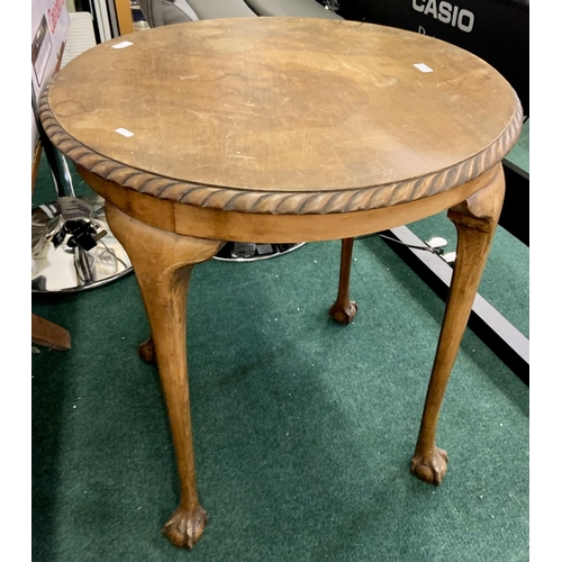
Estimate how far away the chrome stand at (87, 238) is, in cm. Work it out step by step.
Endpoints: (31, 264), (131, 264)
Actual size ≈ 28.0 cm
Apparent size = 131 - 31 = 100 px
Focal length ≈ 520 px
Depth = focal length * actual size / apparent size = 520 * 28.0 / 100 = 145.6 cm
